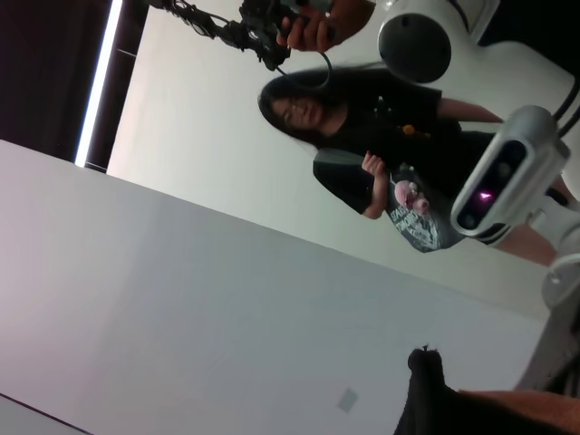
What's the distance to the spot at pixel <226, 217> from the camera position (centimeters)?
about 87.8 centimeters
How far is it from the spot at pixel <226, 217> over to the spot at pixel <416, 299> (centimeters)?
about 31.7 centimeters
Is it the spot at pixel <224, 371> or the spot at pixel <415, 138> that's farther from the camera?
the spot at pixel <415, 138>
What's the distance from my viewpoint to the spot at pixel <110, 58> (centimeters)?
about 295.6 centimeters
